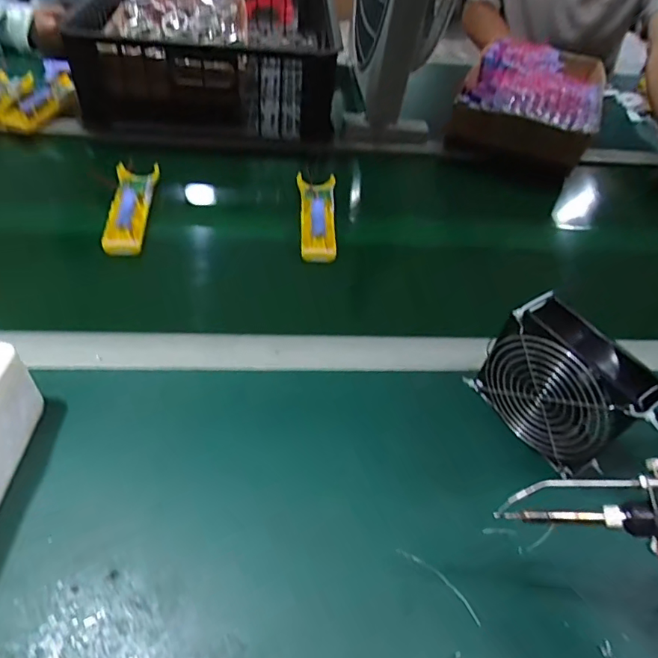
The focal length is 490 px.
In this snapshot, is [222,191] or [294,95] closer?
[294,95]

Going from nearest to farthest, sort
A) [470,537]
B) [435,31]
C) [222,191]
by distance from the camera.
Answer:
[470,537] → [435,31] → [222,191]

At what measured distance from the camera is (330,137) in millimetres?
815

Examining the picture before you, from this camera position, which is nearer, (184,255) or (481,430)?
(481,430)

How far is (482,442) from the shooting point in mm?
439

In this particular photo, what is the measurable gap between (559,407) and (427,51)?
0.596 m

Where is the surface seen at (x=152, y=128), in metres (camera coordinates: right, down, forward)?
(-0.271, -0.308, 0.761)

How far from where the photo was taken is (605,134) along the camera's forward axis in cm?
104.7

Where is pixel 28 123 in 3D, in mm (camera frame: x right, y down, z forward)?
(-444, -303, 729)

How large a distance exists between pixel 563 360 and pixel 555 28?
1.051m

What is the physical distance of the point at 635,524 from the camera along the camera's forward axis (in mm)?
276

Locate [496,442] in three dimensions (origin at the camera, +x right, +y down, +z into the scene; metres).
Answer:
(0.152, 0.102, 0.447)

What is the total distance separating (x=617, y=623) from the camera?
36.6cm

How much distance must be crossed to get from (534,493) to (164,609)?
0.264 m

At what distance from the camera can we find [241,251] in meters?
0.885

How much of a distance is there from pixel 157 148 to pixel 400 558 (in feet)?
2.346

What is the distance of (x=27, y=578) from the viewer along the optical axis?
35.0cm

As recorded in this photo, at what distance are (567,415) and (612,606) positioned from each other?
0.469ft

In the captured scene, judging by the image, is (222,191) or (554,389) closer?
(554,389)

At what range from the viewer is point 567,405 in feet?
1.315

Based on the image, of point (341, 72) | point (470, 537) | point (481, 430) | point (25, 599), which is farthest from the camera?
point (341, 72)

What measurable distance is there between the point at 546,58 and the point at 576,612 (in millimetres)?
937

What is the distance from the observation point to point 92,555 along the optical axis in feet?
1.205
